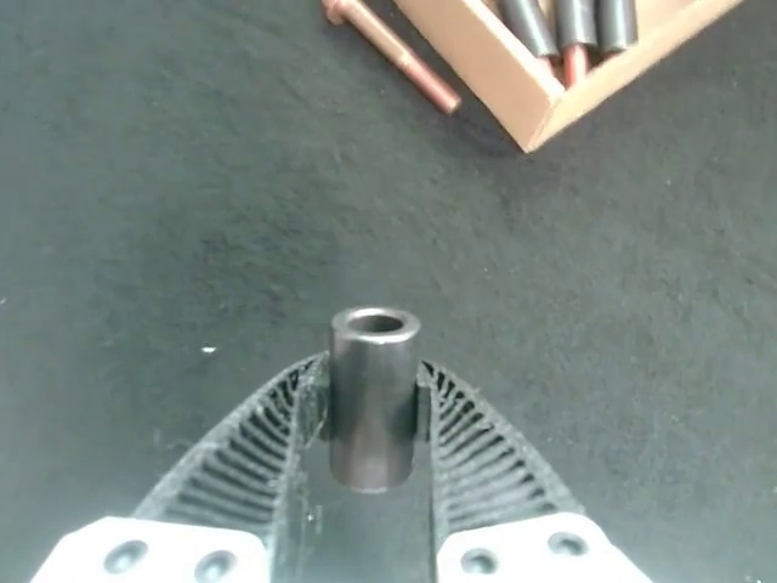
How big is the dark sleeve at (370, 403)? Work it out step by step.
Physical span ≈ 4.2 cm
Endpoints: (366, 492), (376, 307)
Span in the image = √((376 − 366)² + (492 − 307)²) = 185 px
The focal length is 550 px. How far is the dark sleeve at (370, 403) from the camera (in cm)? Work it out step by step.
Distance = focal length × physical span ÷ span in the image = 550 × 4.2 ÷ 185 = 12.5 cm
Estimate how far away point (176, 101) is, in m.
0.25
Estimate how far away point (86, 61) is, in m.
0.26
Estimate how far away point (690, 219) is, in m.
0.24
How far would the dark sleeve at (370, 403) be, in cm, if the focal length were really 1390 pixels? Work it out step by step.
Distance = focal length × physical span ÷ span in the image = 1390 × 4.2 ÷ 185 = 31.6 cm
